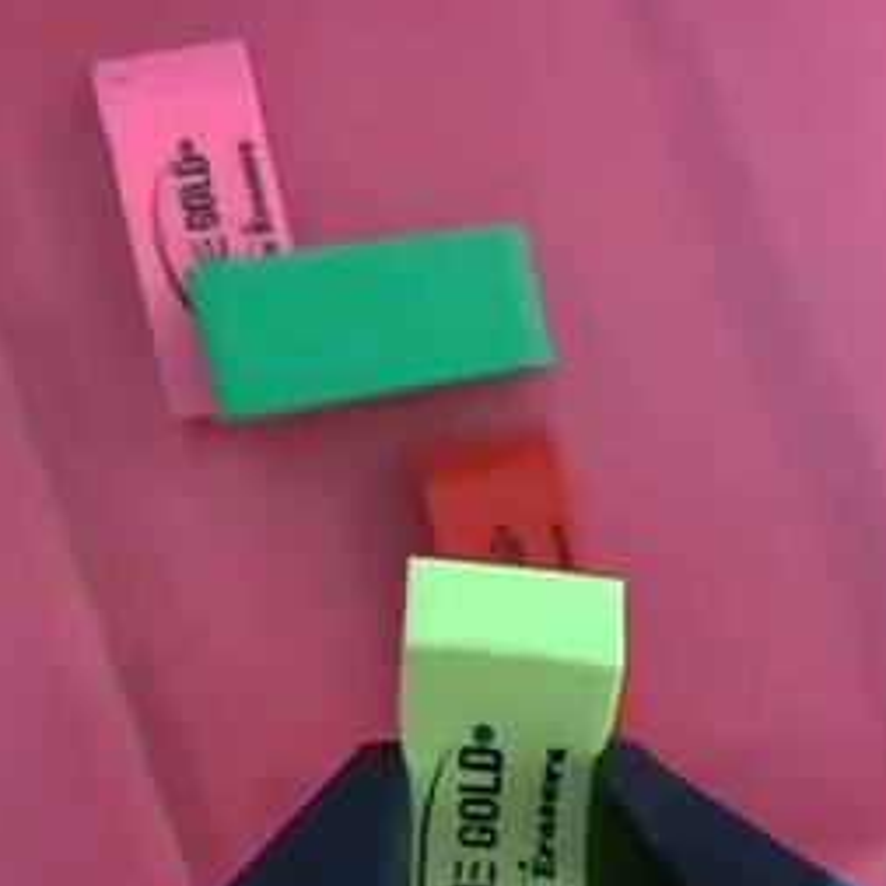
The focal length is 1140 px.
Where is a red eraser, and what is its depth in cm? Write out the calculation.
Pixel: (492, 478)
Opposite edges: (429, 519), (564, 497)
Span in pixels = √((564 - 429)² + (519 - 497)²) = 137 px
Real span ≈ 1.9 cm
Depth = focal length · real span / span in pixels = 1140 · 1.9 / 137 = 15.8 cm
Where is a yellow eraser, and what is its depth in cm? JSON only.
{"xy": [513, 635], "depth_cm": 9.9}
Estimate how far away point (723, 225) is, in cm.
16.7
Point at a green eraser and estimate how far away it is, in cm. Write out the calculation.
Pixel: (383, 316)
Opposite edges: (203, 343), (536, 299)
Span in pixels = √((536 - 203)² + (343 - 299)²) = 336 px
Real span ≈ 4.6 cm
Depth = focal length · real span / span in pixels = 1140 · 4.6 / 336 = 15.6 cm
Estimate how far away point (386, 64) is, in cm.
16.2
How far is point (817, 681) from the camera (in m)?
0.169
